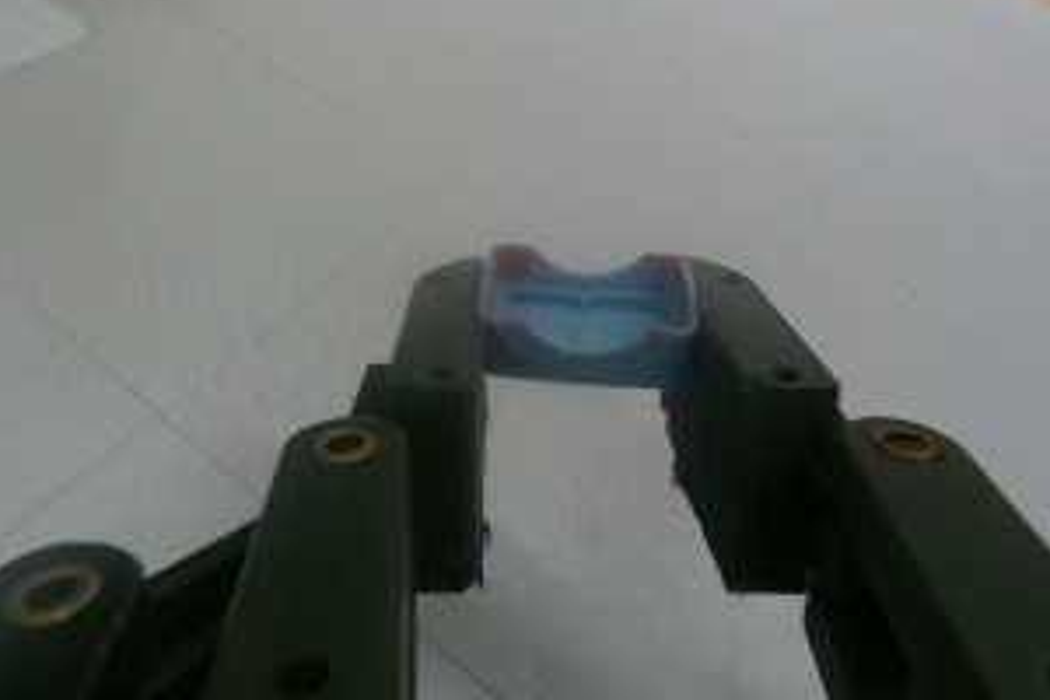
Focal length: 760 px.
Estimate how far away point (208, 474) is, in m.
0.136
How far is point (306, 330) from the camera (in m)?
0.159
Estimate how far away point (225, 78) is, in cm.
20.7
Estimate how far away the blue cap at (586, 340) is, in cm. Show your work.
Physical span ≈ 1.2 cm
Opposite edges: (584, 384), (591, 276)
Span in the image = √((591 − 584)² + (384 − 276)²) = 108 px
Distance = focal length × physical span / span in the image = 760 × 1.2 / 108 = 8.4 cm
